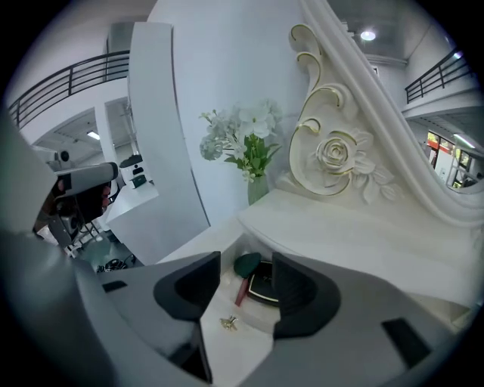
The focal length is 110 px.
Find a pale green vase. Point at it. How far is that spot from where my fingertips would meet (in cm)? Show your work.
Where the fingertips would meet: pixel (235, 249), depth ≈ 10.7 cm
Pale green vase: pixel (258, 188), depth ≈ 26.3 cm
Ahead = object depth - fingertip depth = 26.3 - 10.7 = 15.6 cm
Right of the fingertips ≈ 4.3 cm
Down from the fingertips ≈ -7.0 cm
Distance = √(ahead² + right² + down²) = √(15.6² + 4.3² + (-7.0)²) = 17.6 cm
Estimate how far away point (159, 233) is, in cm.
63.8
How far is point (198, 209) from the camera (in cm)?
82.1
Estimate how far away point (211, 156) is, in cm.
17.3
